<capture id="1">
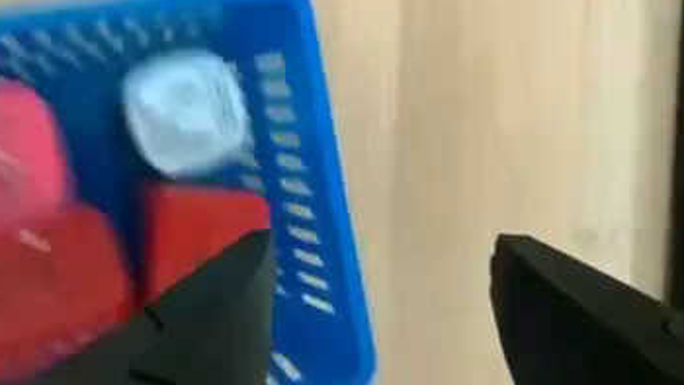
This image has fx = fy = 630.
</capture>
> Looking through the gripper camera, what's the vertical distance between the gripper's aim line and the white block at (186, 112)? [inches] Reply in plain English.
In the eye-in-hand camera, the up/down gap between the gripper's aim and the white block at (186, 112) is 0.2 inches up.
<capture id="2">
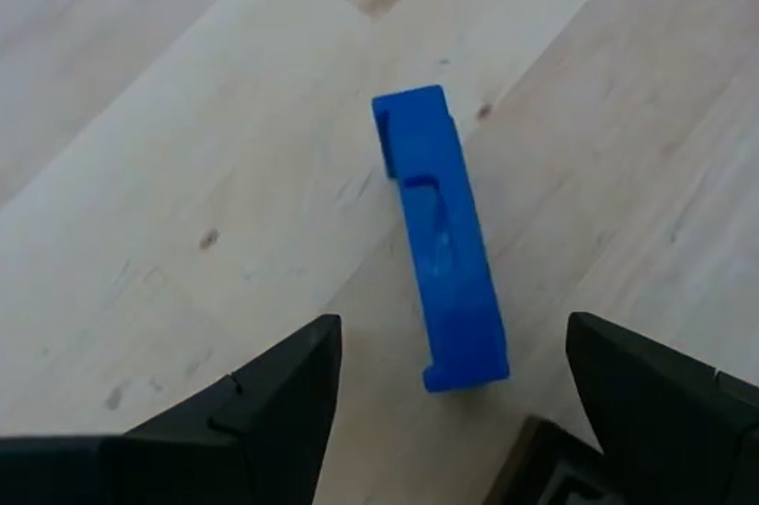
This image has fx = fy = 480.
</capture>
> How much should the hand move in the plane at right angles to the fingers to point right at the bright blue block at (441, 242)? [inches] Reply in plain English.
To point right at the bright blue block at (441, 242), I need to shift 0.1 inches left and 1.0 inches up.
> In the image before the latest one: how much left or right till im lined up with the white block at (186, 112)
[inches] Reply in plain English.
The lateral shift required before the jaws line up with the white block at (186, 112) is 1.8 inches left.
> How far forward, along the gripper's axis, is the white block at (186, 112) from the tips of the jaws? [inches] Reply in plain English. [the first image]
Depth-wise, along the approach, the white block at (186, 112) lies in front of the fingers by 2.4 inches.
